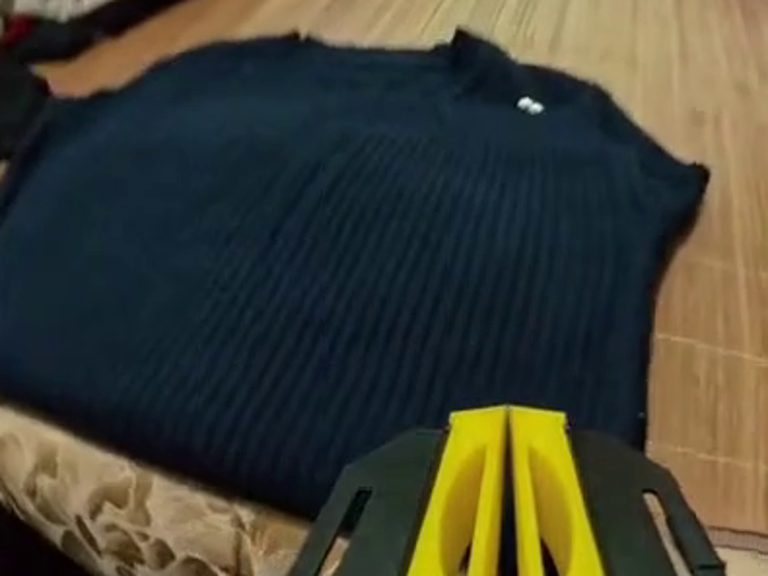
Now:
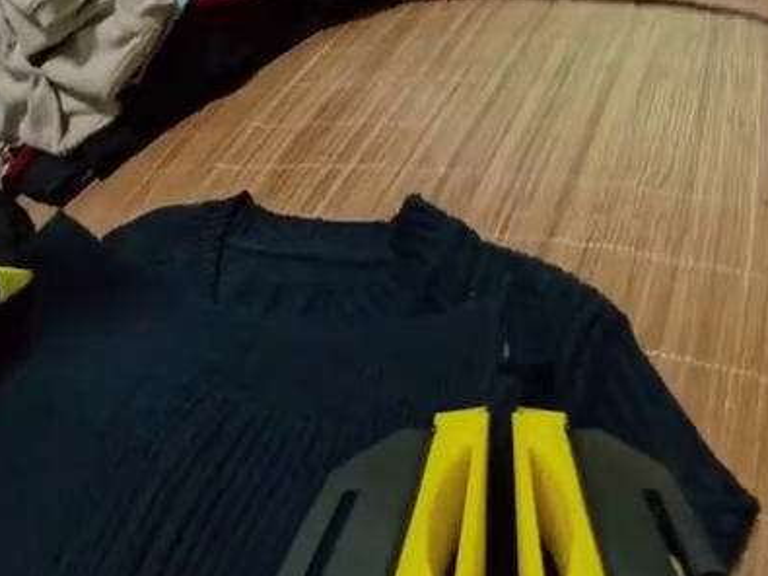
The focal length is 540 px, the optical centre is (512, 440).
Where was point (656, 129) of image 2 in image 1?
[606, 17]
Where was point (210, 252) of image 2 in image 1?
[279, 62]
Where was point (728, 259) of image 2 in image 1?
[663, 84]
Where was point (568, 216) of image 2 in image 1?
[558, 55]
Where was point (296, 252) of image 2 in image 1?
[359, 63]
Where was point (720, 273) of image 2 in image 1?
[660, 89]
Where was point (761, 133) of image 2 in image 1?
[675, 25]
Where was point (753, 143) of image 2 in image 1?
[671, 30]
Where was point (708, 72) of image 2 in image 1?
out of view
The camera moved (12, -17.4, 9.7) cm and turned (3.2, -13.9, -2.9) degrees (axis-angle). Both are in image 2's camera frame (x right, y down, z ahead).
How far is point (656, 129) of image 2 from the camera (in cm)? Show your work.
In image 1: (606, 17)
Lens distortion: too large to triangulate
Depth by eye ≈ 31.7 cm
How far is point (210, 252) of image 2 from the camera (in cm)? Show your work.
In image 1: (279, 62)
Lens distortion: too large to triangulate
Depth by eye ≈ 32.1 cm
